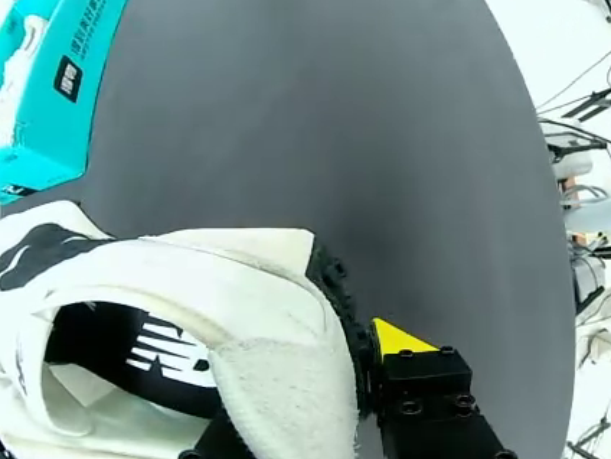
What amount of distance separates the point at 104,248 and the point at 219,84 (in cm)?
34.5

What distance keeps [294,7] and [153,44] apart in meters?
0.232

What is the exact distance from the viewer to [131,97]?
37.0 cm

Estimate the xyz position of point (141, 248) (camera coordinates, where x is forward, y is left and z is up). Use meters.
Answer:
(0.083, 0.050, -0.007)

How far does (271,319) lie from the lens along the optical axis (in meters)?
0.076

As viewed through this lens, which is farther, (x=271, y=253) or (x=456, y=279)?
(x=456, y=279)

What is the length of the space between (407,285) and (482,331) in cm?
12.0

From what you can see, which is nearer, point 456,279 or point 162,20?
point 456,279

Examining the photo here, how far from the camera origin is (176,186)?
352mm

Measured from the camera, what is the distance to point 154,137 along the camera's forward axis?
360mm

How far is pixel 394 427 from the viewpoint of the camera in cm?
6.3

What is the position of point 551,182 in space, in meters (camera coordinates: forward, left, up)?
(0.325, -0.345, 0.061)

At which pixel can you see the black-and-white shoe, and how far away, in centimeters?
(177, 286), 7.4 centimeters

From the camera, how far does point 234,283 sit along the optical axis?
8.0cm

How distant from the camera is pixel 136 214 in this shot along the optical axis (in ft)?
1.157

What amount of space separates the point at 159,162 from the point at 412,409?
38.5cm

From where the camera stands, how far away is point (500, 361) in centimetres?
31.1
